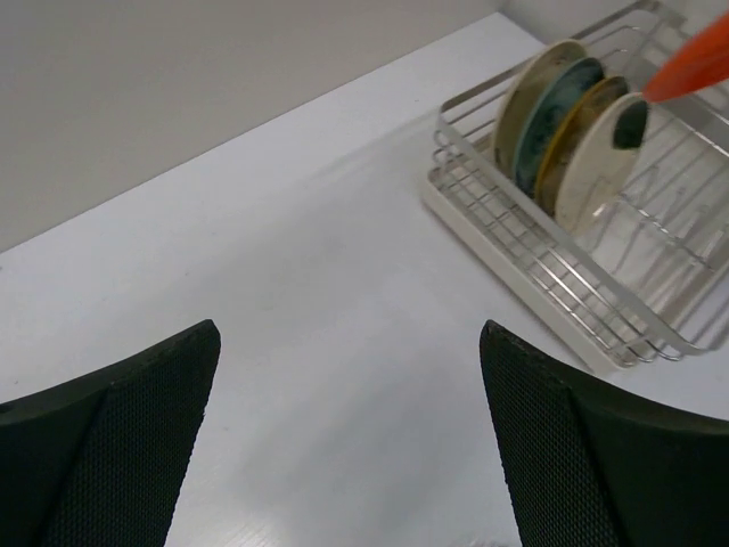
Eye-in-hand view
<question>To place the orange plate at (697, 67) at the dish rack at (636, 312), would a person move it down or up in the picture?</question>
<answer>Down.</answer>
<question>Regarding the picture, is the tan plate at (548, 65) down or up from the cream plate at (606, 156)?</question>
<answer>Up.</answer>
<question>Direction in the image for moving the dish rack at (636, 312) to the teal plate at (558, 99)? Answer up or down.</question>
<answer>Up.</answer>
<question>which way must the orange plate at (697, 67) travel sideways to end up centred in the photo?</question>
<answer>Left.</answer>
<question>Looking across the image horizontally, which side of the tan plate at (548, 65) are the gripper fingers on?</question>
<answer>Left.</answer>
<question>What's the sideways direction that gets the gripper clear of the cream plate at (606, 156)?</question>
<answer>Left.</answer>
